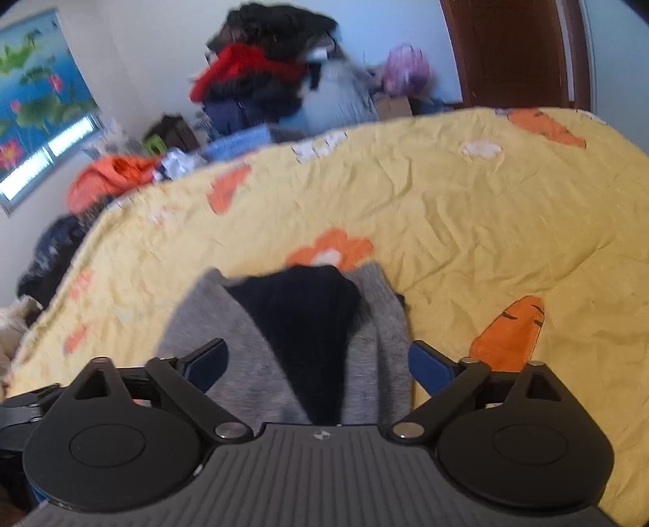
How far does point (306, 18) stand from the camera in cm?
145.0

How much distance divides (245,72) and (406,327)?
1.579 m

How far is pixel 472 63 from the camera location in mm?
1507

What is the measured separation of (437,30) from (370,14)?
0.464 metres

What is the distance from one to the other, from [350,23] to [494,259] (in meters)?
2.112

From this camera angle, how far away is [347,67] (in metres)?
1.446

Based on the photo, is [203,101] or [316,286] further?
[203,101]

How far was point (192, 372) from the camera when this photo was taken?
96 millimetres

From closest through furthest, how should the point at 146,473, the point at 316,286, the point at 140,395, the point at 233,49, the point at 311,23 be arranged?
the point at 146,473
the point at 140,395
the point at 316,286
the point at 233,49
the point at 311,23

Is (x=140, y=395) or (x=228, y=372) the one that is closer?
(x=140, y=395)

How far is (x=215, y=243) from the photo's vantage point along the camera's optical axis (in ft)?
1.417

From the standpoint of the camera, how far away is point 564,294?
0.184 meters

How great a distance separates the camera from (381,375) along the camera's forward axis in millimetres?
180

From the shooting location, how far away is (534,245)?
0.229 m

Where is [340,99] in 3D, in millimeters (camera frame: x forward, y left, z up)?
(1476, -103, 946)

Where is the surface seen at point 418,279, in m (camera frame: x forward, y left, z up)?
(0.253, -0.084, -0.007)

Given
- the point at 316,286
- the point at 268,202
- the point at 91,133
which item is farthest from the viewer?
the point at 91,133

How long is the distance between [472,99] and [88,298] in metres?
2.339

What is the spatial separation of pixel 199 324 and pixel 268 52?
168.9 centimetres

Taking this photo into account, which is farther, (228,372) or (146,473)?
(228,372)

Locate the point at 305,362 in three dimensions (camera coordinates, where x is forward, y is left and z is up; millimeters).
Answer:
(193, 11, -60)

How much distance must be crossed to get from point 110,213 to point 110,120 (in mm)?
2095

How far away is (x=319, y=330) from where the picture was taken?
0.675 ft
